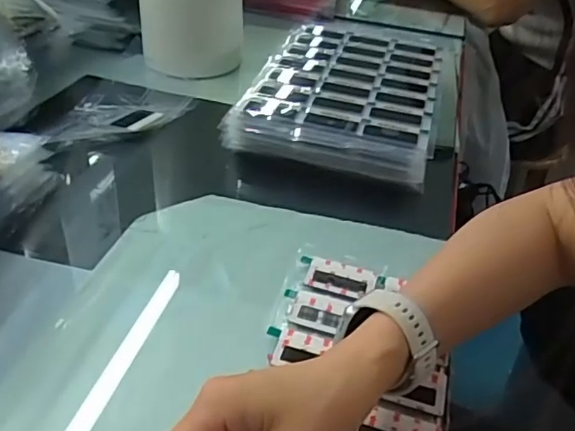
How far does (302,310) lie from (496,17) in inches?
37.36

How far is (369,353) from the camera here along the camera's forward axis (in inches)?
11.71

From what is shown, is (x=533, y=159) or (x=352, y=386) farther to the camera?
(x=533, y=159)

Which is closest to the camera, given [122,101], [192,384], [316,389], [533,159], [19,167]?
[316,389]

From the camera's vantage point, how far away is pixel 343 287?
0.44 m

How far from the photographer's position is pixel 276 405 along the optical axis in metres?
0.27

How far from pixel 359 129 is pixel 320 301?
0.703 feet

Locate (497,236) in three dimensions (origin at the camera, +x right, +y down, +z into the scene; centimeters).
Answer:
(14.5, 1.5, 38.7)

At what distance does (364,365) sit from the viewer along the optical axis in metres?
0.29

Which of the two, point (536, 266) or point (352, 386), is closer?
point (352, 386)

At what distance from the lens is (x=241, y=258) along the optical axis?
18.44 inches

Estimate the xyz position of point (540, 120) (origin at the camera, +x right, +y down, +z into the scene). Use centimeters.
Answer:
(58.1, -21.9, 129.6)

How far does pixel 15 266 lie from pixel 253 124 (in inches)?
10.37

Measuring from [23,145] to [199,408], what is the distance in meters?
0.33

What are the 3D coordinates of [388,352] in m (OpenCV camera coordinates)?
(0.053, 0.072, 0.298)

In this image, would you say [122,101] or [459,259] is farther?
[122,101]

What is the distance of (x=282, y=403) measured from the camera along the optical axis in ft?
0.88

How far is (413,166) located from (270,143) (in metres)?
0.15

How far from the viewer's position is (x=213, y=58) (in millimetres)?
753

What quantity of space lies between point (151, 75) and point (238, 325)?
425mm

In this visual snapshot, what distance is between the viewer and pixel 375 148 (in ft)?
1.84

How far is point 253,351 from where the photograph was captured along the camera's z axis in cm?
38.7

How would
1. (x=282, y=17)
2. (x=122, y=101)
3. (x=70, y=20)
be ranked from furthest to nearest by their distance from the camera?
(x=282, y=17) > (x=70, y=20) > (x=122, y=101)
